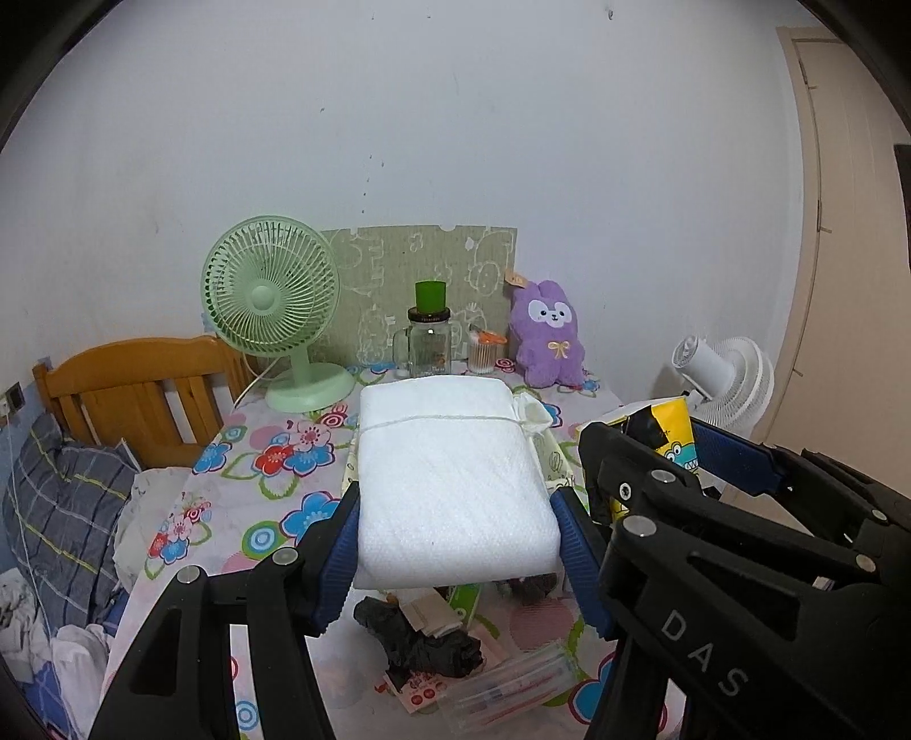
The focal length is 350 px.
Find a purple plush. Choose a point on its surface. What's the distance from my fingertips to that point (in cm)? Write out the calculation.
Where the fingertips would meet: pixel (458, 489), depth ≈ 13.1 cm
Purple plush: pixel (549, 336), depth ≈ 62.7 cm
Ahead = object depth - fingertip depth = 62.7 - 13.1 = 49.6 cm
Right of the fingertips ≈ 16.6 cm
Down from the fingertips ≈ -14.8 cm
Distance = sqrt(ahead^2 + right^2 + down^2) = sqrt(49.6^2 + 16.6^2 + (-14.8)^2) = 54.4 cm
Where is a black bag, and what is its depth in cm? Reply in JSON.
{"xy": [422, 644], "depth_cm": 20.6}
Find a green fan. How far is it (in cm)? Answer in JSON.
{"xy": [268, 308], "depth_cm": 41.8}
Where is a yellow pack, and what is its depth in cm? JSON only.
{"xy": [665, 424], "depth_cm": 12.6}
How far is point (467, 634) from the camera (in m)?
0.223
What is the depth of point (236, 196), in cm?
50.6
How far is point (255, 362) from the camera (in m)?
0.665
